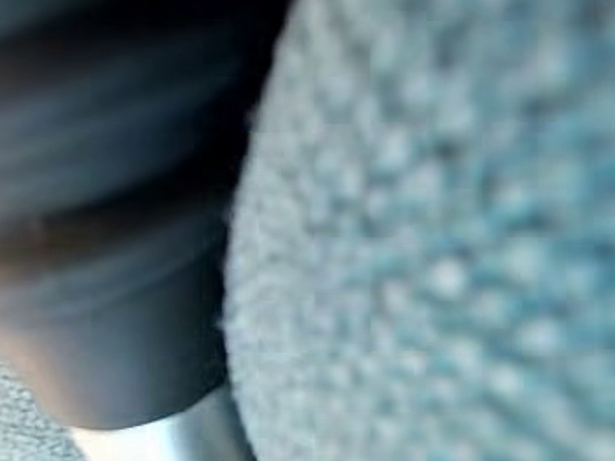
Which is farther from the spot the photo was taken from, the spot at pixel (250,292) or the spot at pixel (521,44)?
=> The farther one is the spot at pixel (250,292).
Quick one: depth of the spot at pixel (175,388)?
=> Maybe 7.8 cm.
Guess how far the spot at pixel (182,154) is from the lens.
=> About 6.2 cm from the camera.
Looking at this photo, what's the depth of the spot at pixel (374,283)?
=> Close to 5.5 cm.
